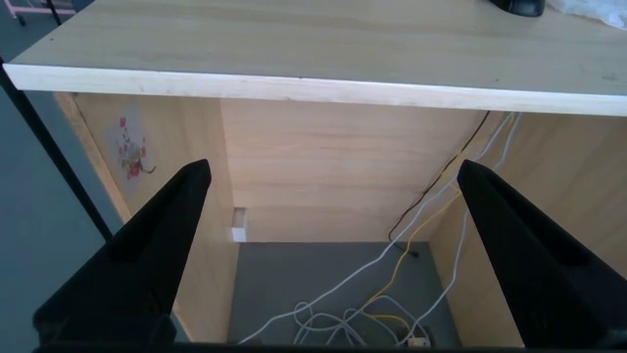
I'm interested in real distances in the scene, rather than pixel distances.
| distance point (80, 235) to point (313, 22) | 1390 mm |
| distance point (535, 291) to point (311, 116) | 802 mm |
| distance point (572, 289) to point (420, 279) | 1222 mm |
